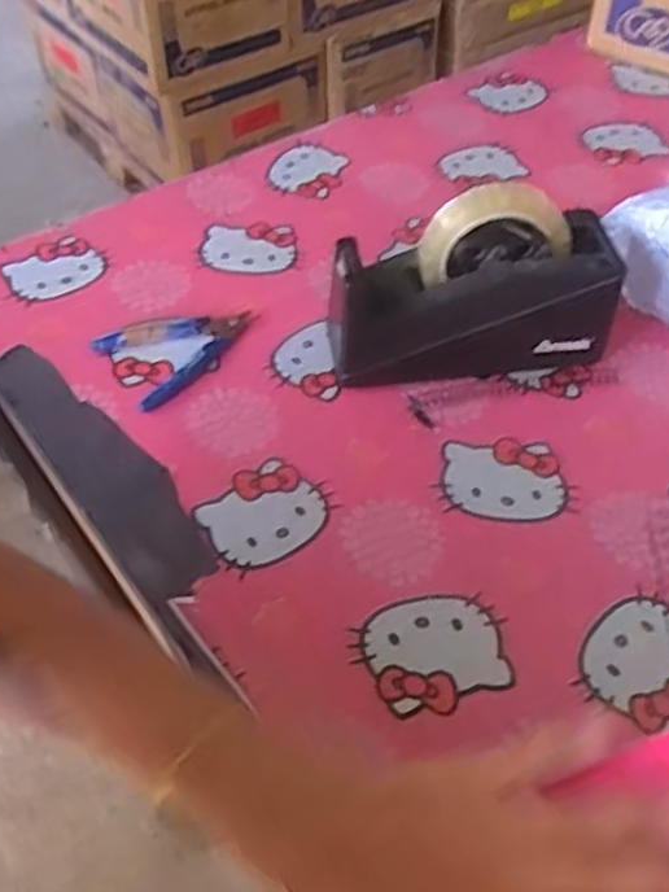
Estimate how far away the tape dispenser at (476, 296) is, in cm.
63.2
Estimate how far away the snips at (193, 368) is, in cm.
66.9
